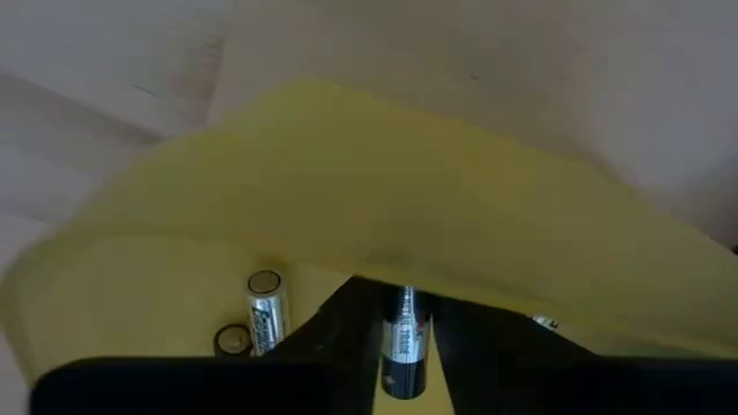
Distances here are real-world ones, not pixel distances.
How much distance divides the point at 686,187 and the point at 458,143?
0.222 feet

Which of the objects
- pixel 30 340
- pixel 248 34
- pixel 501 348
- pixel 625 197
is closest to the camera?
pixel 501 348

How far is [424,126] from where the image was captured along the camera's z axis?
9.6cm

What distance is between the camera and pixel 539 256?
10.0 centimetres

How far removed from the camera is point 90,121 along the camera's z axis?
0.323ft

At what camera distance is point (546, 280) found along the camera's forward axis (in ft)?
0.328

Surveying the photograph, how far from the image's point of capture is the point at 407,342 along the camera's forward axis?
0.318 ft

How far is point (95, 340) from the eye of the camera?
0.148 meters

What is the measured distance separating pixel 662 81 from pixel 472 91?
0.045 m

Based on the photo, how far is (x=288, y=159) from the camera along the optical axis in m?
0.100

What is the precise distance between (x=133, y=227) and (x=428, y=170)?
9.7 cm

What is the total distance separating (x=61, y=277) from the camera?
0.446 feet

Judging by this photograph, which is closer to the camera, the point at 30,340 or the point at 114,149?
the point at 114,149

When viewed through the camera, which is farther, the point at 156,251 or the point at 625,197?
the point at 156,251

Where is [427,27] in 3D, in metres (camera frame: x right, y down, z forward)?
(0.012, -0.040, 0.082)

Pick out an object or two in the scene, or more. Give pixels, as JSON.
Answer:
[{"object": "black-and-silver battery", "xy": [401, 339]}]

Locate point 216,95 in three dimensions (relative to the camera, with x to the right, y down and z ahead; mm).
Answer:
(-39, -29, 93)
